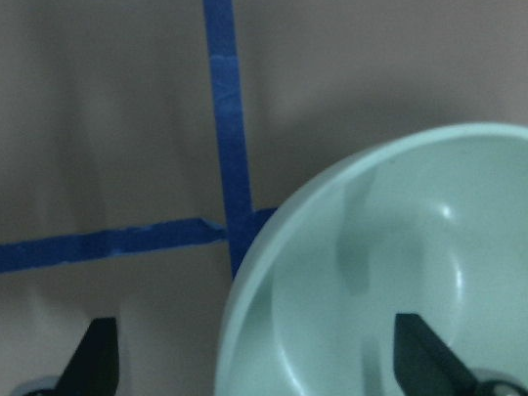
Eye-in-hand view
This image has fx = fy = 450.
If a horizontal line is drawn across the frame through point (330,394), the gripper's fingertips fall above it.
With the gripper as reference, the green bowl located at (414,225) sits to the right.
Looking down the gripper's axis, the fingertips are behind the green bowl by 7 mm.
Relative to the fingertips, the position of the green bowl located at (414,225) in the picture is higher.
